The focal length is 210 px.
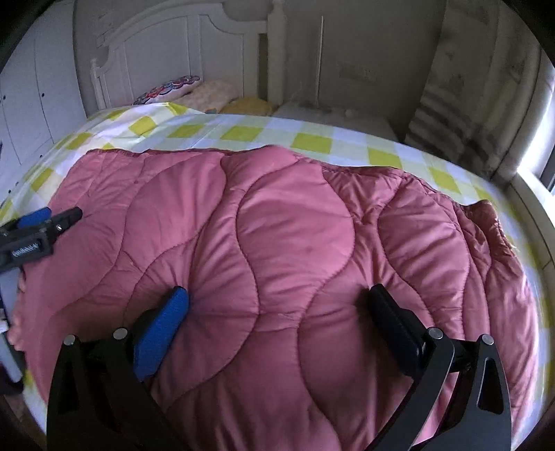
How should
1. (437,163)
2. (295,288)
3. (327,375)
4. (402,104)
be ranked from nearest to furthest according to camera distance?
1. (327,375)
2. (295,288)
3. (437,163)
4. (402,104)

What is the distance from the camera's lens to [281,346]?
91mm

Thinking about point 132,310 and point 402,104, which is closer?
point 132,310

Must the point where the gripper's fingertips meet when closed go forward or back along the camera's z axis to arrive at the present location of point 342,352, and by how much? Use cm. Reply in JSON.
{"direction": "back", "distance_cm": 4.0}

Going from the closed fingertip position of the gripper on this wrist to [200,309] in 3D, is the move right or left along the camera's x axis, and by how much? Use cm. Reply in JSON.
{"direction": "left", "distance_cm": 4.5}

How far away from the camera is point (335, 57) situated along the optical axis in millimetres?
748

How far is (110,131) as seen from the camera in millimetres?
312

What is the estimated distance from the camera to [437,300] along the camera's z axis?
99 mm

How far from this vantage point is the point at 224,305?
0.106 m

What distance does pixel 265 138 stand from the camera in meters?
0.332

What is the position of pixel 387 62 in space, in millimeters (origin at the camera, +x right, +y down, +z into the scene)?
(515, -804, 687)

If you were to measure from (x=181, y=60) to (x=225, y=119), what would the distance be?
1.009m

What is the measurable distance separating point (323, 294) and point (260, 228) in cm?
5.4

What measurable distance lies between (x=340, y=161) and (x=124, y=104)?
1.756 meters

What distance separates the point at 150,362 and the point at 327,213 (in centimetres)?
13.1

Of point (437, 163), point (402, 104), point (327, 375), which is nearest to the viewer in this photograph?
point (327, 375)

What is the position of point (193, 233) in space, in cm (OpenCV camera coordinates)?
(-5.7, 0.2, 13.4)

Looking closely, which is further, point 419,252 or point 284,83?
point 284,83

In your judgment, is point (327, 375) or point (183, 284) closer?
point (327, 375)

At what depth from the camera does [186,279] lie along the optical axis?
11.8cm

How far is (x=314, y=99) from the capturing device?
944 mm

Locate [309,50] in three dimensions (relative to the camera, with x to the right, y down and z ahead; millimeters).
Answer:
(141, -864, 751)

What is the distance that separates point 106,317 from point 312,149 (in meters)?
0.329

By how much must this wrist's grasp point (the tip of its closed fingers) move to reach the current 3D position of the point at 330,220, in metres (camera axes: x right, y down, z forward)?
(0.032, -0.043, 0.007)

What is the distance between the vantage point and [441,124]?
560 mm

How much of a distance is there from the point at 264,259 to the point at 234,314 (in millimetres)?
35

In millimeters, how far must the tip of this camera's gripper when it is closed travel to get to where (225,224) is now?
54
